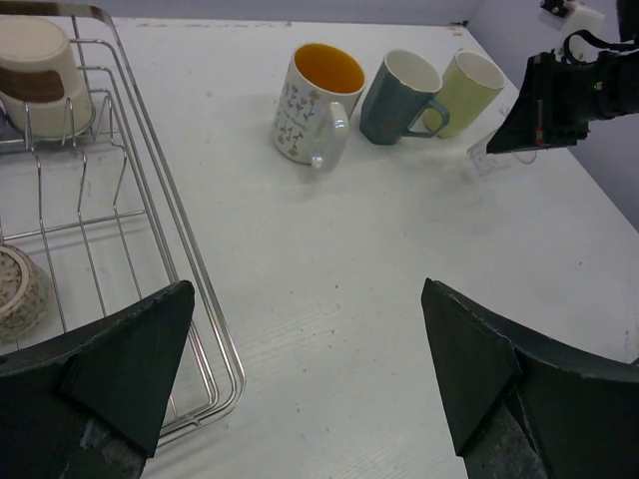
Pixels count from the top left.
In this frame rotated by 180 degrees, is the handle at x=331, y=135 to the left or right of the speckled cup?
Left.

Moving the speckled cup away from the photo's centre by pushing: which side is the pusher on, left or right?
Right.

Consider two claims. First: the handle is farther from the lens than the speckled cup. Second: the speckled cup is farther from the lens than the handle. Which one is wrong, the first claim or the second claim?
The second claim.

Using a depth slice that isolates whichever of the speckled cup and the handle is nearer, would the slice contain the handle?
No.

